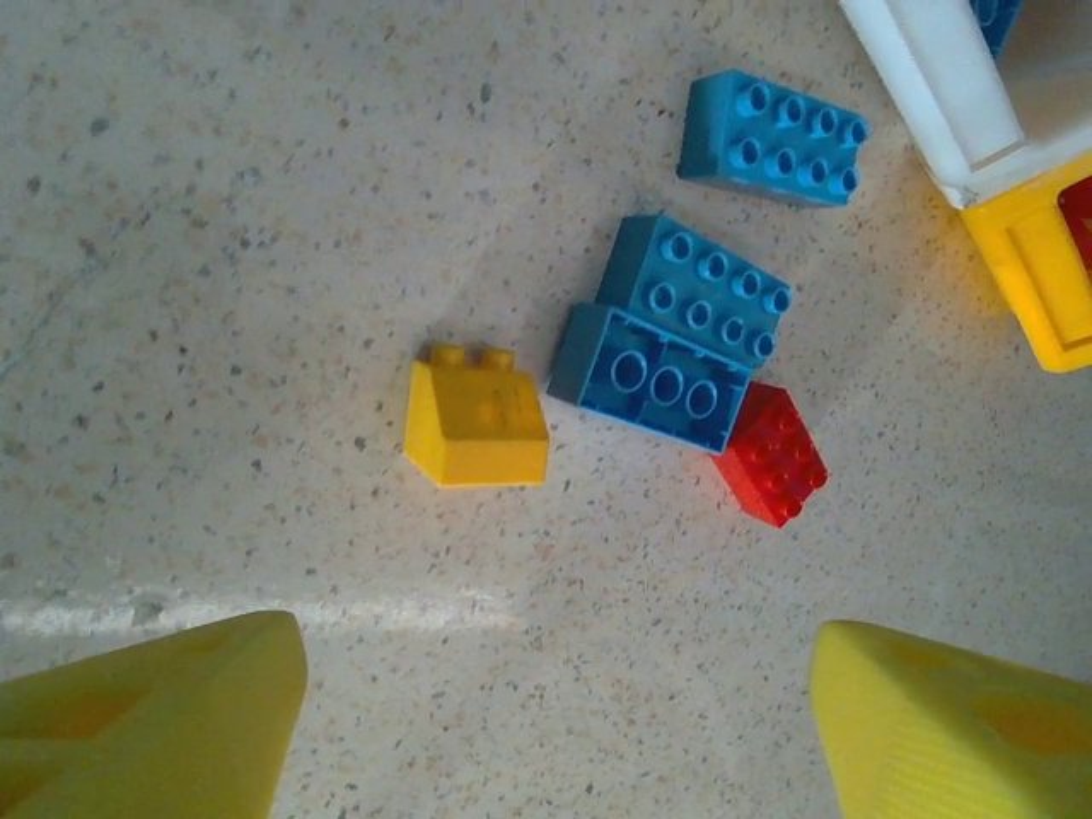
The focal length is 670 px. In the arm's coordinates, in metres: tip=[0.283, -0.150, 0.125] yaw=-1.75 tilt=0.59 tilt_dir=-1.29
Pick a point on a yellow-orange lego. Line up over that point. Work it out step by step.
Yellow-orange lego: pixel (475, 425)
Where the gripper would land: (350, 451)
Error right in the picture ≈ 0.026 m
Error up in the picture ≈ 0.011 m
Picture right, in the arm's axes = (cos(yaw), sin(yaw)) = (cos(-1.75), sin(-1.75)) = (-0.178, -0.984)
Picture up, in the arm's axes = (-sin(yaw), cos(yaw)) = (0.984, -0.178)
Move = error right × picture right + error up × picture up = 0.026 × (-0.178, -0.984) + 0.011 × (0.984, -0.178) = (0.006, -0.028) m
Goal = tip + move = (0.283, -0.150) + (0.006, -0.028) = (0.289, -0.178) m
Distance to move = √(0.006² + (-0.028)²) = 0.029 m
Lined up before moving (within 0.02 m)? 0.029 ≥ 0.02, so no
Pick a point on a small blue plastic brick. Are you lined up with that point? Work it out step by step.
Small blue plastic brick: pixel (763, 137)
Where the gripper would land: (350, 451)
Error right in the picture ≈ 0.132 m
Error up in the picture ≈ 0.092 m
Picture right, in the arm's axes = (cos(yaw), sin(yaw)) = (cos(-1.75), sin(-1.75)) = (-0.178, -0.984)
Picture up, in the arm's axes = (-sin(yaw), cos(yaw)) = (0.984, -0.178)
Move = error right × picture right + error up × picture up = 0.132 × (-0.178, -0.984) + 0.092 × (0.984, -0.178) = (0.067, -0.146) m
Goal = tip + move = (0.283, -0.150) + (0.067, -0.146) = (0.350, -0.296) m
Distance to move = √(0.067² + (-0.146)²) = 0.161 m
Lined up (within 0.02 m)? 0.161 ≥ 0.02, so no
